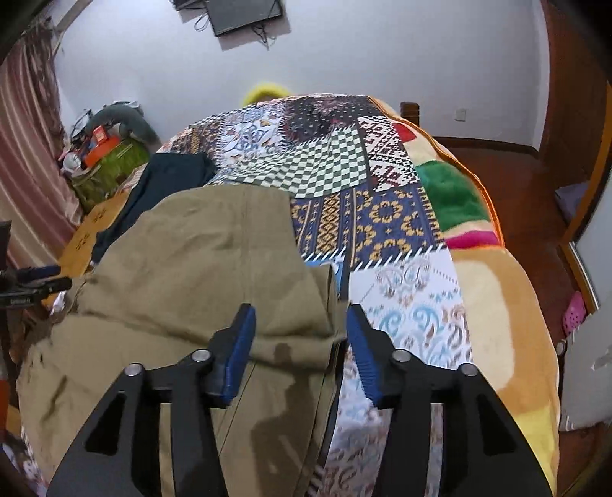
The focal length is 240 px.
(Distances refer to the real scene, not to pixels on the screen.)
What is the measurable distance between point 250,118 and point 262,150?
18.1 cm

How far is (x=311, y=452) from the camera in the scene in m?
0.122

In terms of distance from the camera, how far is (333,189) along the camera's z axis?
36.0cm

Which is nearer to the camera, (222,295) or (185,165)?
(222,295)

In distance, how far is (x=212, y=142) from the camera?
0.599 meters

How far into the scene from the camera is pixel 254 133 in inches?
22.38

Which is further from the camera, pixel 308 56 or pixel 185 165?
pixel 308 56

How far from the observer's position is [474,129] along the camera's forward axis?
1.169 metres

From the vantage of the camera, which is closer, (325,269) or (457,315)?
(457,315)

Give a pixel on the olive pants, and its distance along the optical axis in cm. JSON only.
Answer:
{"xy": [199, 268], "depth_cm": 20.4}

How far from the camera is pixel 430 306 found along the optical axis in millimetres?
159

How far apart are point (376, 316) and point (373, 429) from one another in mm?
92

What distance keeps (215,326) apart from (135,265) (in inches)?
4.68

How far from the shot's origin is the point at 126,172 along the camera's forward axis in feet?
3.990

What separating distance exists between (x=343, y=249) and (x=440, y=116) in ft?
5.111

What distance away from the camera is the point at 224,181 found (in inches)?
14.21

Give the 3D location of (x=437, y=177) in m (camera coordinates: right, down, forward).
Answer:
(0.190, -0.105, 0.274)

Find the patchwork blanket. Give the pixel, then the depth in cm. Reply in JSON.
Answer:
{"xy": [383, 214], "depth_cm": 27.1}

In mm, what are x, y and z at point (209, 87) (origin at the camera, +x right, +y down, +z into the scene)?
(-563, -1041, 1130)
